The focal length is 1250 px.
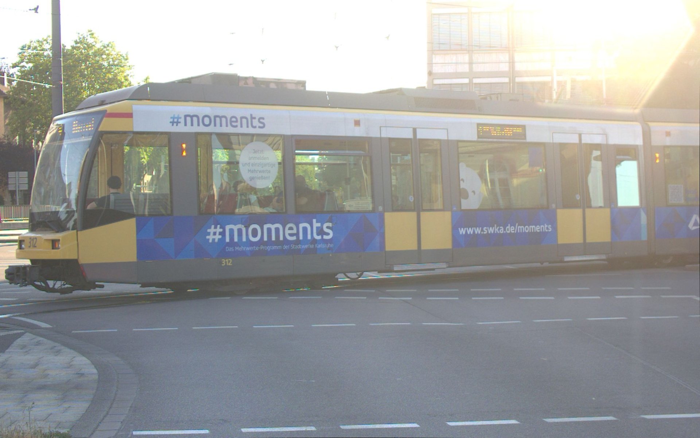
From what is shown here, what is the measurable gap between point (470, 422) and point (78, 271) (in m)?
10.5

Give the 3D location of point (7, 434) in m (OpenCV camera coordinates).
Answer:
(-1.96, 1.26, 7.20)

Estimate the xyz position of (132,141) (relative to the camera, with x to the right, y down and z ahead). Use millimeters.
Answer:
(-3559, -1207, 20667)

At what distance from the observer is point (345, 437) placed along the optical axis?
8.04m

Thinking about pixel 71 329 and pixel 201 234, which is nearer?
pixel 71 329

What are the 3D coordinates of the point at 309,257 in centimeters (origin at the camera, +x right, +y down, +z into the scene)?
(-61, 69, 2005)

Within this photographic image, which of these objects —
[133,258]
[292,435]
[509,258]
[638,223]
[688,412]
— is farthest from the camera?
[638,223]

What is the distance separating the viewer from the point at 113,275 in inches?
716

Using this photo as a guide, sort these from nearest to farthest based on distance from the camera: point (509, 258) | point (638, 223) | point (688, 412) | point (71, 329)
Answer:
point (688, 412), point (71, 329), point (509, 258), point (638, 223)

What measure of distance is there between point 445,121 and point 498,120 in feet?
4.40

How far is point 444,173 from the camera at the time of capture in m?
21.9

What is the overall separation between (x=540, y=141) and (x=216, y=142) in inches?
241

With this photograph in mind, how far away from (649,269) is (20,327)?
1463cm

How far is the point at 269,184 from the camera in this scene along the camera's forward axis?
769 inches

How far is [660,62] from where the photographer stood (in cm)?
5285

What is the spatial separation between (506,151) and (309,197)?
7.14m

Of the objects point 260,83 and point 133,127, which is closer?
point 133,127

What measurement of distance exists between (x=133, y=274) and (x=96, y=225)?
2.98ft

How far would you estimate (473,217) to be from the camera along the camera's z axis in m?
22.3

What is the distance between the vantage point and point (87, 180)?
1817 centimetres

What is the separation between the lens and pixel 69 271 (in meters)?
18.8

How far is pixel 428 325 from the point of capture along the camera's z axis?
1512 centimetres

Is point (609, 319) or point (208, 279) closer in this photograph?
point (609, 319)
